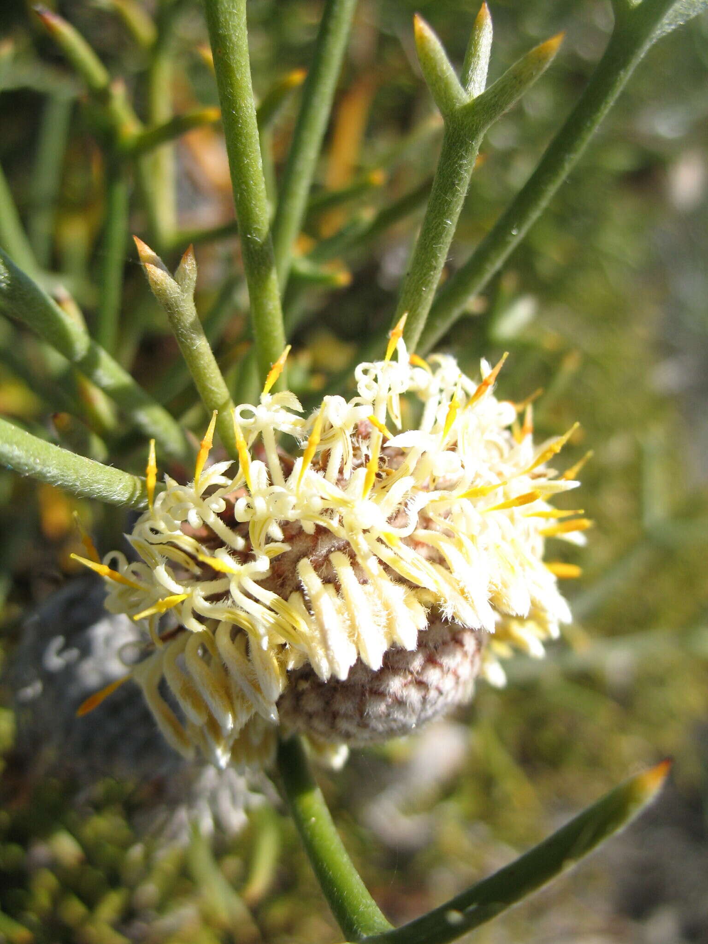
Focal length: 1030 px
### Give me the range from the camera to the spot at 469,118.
Approx. 71 mm.

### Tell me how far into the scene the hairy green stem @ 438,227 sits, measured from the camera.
Approx. 74 mm.

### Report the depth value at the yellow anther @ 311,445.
Approx. 73 mm.

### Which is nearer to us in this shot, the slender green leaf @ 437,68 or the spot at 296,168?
The slender green leaf @ 437,68.

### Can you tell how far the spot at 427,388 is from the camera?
Approx. 84 mm.

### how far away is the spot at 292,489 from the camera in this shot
Approx. 75 mm.

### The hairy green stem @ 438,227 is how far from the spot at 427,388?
Approx. 15 mm.

